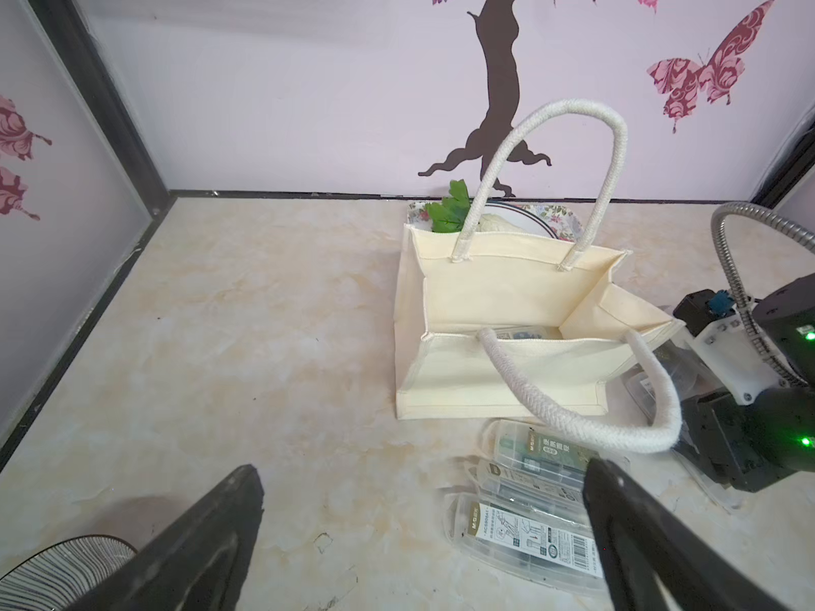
Input: the canvas bag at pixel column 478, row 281 less than 10 centimeters from the end effector fingertips
(yes/no)
Output: No
